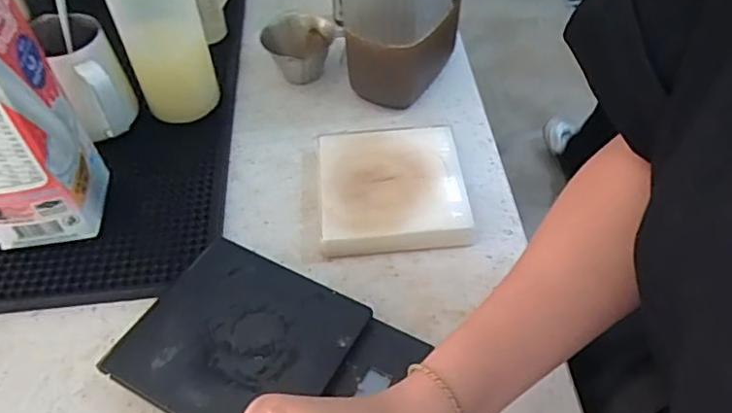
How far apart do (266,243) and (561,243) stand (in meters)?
0.252

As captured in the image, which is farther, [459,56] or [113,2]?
[459,56]

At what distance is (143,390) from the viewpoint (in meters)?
0.382

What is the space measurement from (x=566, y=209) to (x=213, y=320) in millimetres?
243

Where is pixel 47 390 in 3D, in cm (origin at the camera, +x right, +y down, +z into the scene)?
(-21.1, 12.2, 40.7)

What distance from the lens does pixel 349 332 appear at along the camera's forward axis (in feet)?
1.295

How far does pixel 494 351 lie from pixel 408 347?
0.407ft

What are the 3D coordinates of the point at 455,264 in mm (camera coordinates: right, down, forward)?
(70, 45, 457)

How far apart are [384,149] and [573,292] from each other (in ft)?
0.837

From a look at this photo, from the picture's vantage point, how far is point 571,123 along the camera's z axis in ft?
4.709

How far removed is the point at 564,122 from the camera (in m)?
1.449

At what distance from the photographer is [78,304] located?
45.0cm

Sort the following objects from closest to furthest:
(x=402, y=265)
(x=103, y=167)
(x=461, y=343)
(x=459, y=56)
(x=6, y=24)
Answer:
1. (x=461, y=343)
2. (x=6, y=24)
3. (x=402, y=265)
4. (x=103, y=167)
5. (x=459, y=56)

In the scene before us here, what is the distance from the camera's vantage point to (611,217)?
0.295 meters

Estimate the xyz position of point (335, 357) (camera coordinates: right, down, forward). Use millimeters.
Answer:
(-19, 98, 387)

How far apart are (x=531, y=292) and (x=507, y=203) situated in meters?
0.206

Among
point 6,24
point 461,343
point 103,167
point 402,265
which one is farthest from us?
point 103,167

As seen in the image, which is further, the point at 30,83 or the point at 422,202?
the point at 422,202

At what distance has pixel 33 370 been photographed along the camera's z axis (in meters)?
0.416

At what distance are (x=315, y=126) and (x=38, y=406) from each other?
0.312 meters

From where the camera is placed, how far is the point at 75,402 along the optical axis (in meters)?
0.400

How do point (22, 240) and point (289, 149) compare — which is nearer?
point (22, 240)

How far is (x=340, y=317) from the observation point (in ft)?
1.321
